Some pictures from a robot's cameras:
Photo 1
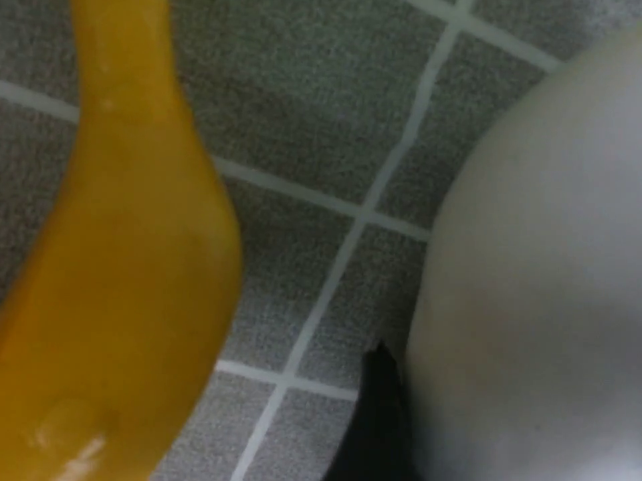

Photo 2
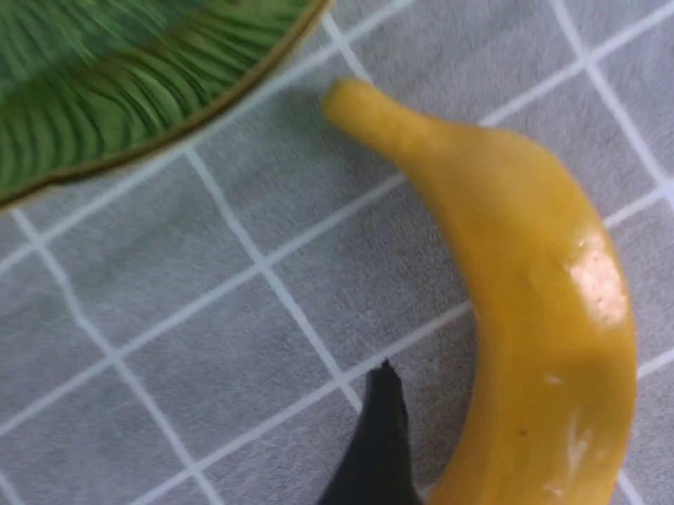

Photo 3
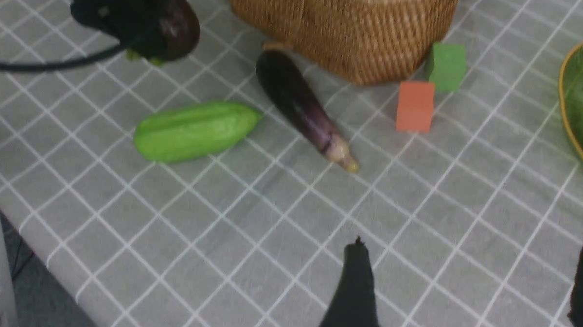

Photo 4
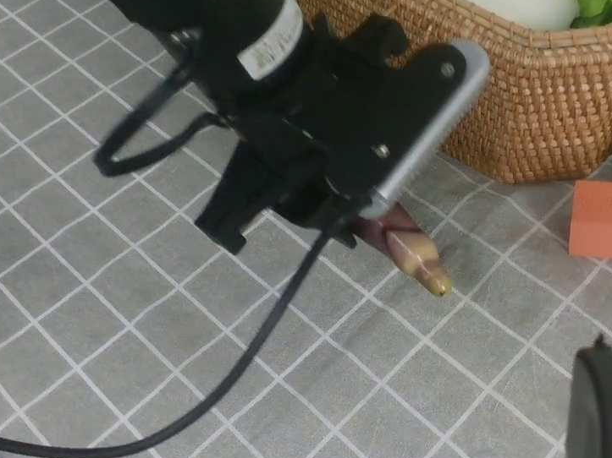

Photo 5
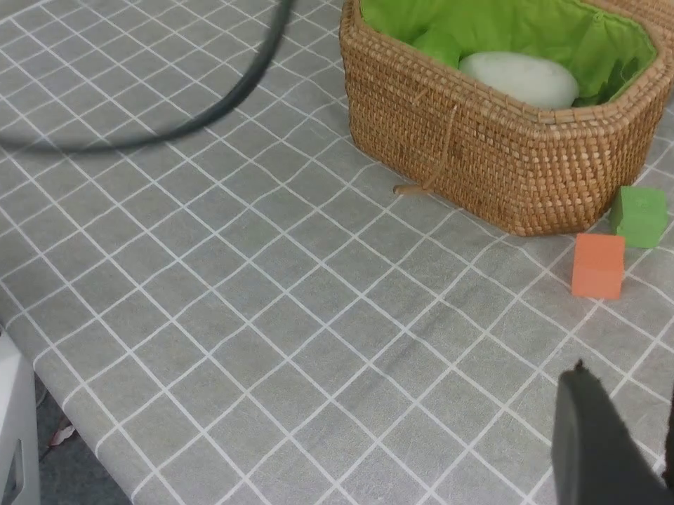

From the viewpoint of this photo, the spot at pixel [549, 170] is 468 mm away.
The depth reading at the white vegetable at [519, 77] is 548 mm.
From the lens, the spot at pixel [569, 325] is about 473 mm away.
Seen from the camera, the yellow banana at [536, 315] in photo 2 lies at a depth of 136 mm.
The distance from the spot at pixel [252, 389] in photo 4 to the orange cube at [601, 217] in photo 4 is 239 mm.
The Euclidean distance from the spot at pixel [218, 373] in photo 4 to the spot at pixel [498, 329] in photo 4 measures 172 mm.
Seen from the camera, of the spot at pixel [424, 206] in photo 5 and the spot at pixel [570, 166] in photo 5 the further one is the spot at pixel [424, 206] in photo 5.
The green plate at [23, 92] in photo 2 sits 167 mm from the camera.
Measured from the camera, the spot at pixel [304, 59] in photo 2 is 165 mm away.
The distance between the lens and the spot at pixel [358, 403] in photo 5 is 454 mm.
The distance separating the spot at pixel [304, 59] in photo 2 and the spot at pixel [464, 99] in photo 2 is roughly 42 mm.
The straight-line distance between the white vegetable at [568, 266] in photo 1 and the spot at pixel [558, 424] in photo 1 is 22 mm.
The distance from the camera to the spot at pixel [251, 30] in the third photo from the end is 554 mm.
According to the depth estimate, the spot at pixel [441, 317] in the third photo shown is 380 mm from the camera.
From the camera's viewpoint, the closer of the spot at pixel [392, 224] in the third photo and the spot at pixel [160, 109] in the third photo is the spot at pixel [392, 224] in the third photo.
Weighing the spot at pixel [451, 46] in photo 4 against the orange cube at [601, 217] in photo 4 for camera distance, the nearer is the spot at pixel [451, 46] in photo 4.
